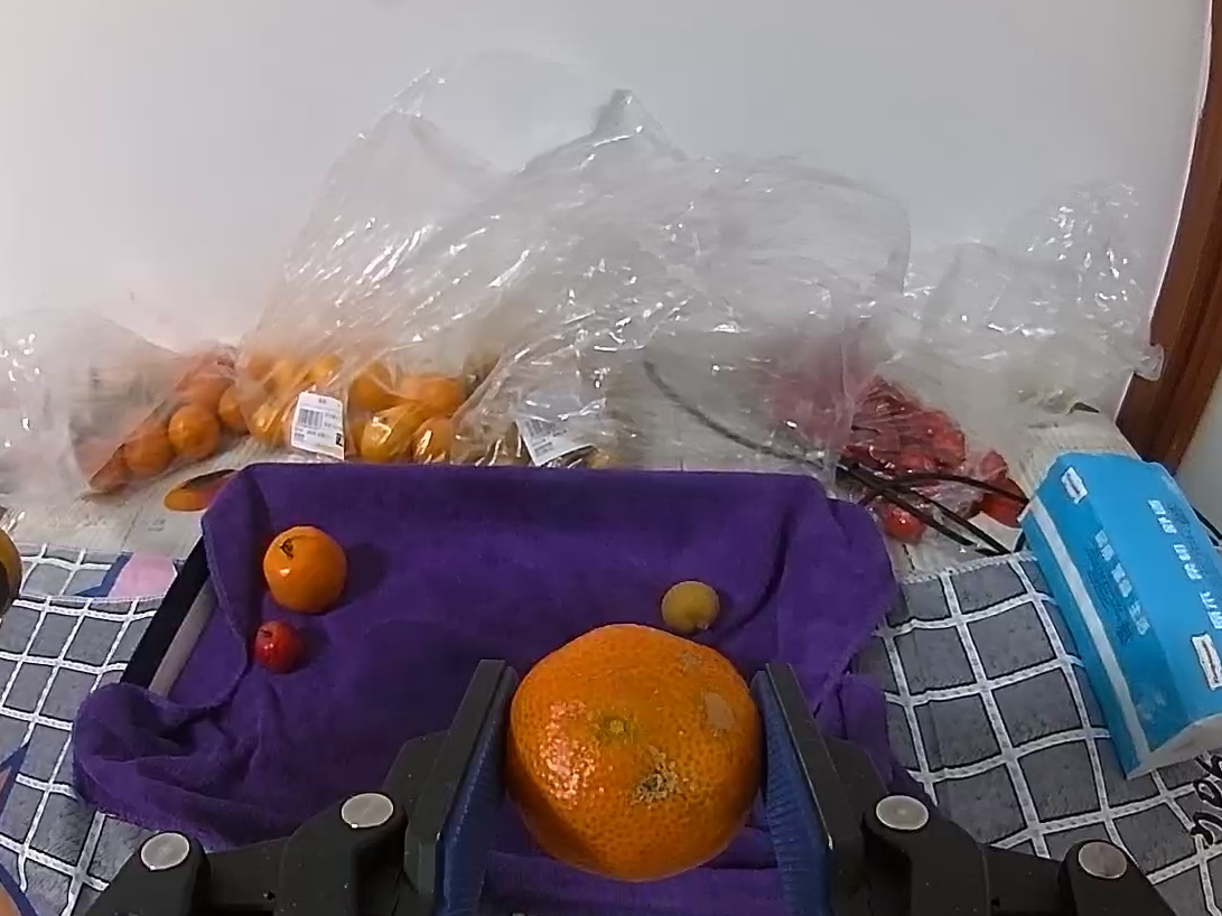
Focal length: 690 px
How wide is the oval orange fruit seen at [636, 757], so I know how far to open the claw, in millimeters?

Best guess: 38 millimeters.

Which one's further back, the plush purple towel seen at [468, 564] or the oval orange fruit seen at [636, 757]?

The plush purple towel is the farther one.

